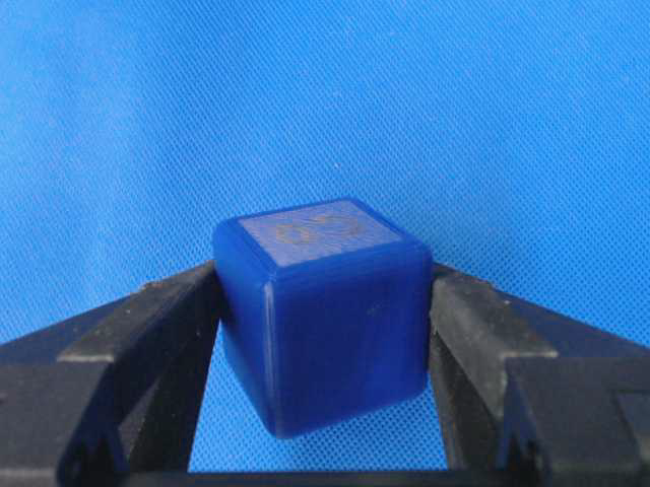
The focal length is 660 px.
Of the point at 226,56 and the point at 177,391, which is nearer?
the point at 177,391

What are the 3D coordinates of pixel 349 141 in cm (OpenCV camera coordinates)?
(0.9, -3.4, 20.2)

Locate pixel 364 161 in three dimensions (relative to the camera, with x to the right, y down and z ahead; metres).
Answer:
(0.013, -0.027, 0.200)

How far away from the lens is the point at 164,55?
20.8 cm

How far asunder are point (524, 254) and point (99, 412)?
0.464 feet

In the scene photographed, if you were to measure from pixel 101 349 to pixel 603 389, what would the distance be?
0.223ft

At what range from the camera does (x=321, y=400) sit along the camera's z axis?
0.426 feet

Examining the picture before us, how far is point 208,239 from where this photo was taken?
19.7 cm

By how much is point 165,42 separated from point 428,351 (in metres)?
0.13

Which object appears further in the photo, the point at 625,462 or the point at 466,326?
the point at 466,326

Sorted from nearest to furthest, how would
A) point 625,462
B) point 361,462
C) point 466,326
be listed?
point 625,462
point 466,326
point 361,462

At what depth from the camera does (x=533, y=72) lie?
20.5cm

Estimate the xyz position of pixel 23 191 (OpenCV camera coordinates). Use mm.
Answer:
(-90, -18, 201)

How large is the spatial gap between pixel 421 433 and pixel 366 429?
1.6 cm

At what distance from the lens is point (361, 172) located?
0.20 meters

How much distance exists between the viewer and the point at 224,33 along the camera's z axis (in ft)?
0.69

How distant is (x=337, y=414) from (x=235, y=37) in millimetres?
130

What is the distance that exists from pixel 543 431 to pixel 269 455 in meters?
0.12

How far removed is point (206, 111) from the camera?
8.04 inches

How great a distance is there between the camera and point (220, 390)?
18.6 cm

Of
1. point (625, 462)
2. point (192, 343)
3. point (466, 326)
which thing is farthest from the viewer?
point (192, 343)

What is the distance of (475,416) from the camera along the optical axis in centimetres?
12.0

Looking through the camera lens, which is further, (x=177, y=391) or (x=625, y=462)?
(x=177, y=391)
